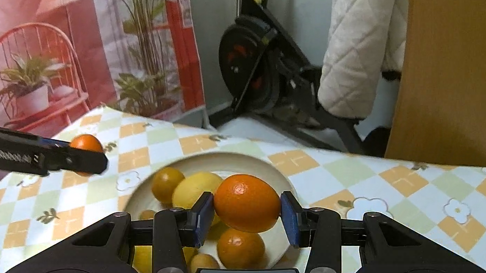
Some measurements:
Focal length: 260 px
* **the orange at (246, 204) width estimate:** 38 mm
* **lens-to-orange at (246, 204) distance:** 134 mm
